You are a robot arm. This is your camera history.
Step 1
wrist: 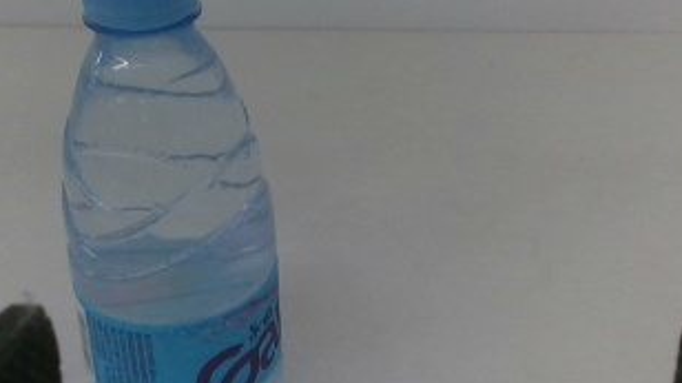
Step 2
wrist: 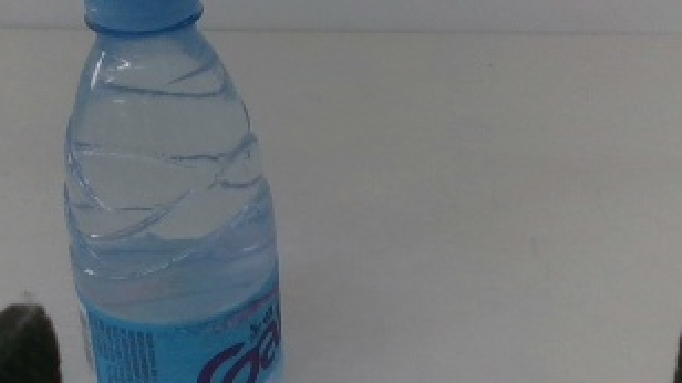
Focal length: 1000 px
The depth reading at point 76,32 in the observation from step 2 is 0.647 m.
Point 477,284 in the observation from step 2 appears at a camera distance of 0.421 m.
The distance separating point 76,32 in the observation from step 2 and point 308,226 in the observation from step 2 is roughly 0.277 m.
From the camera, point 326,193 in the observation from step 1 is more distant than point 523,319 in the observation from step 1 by 0.078 m.
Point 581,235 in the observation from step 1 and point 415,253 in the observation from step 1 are 0.076 m apart.
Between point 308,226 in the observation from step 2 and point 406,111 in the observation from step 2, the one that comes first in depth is point 308,226 in the observation from step 2.
